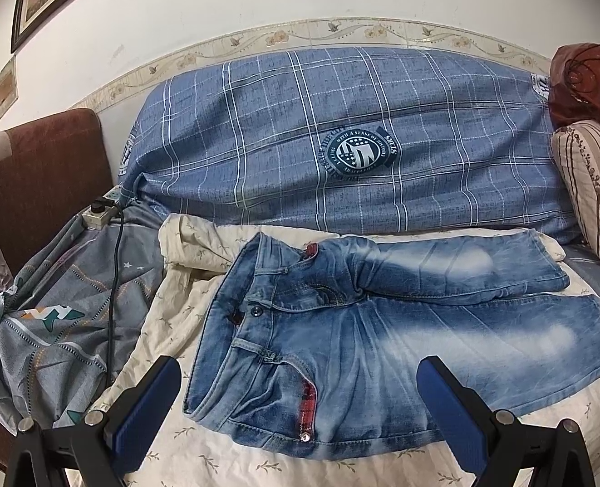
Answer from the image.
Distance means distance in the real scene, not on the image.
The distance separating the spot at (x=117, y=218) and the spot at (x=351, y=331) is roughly 547 mm.
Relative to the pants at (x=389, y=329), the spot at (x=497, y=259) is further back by 86 mm.
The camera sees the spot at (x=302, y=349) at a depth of 298 mm.
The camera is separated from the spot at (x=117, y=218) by 532 mm.
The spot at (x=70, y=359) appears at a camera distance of 233 mm.
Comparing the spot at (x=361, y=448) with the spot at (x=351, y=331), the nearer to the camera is the spot at (x=361, y=448).
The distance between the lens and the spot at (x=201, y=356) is 279 mm.
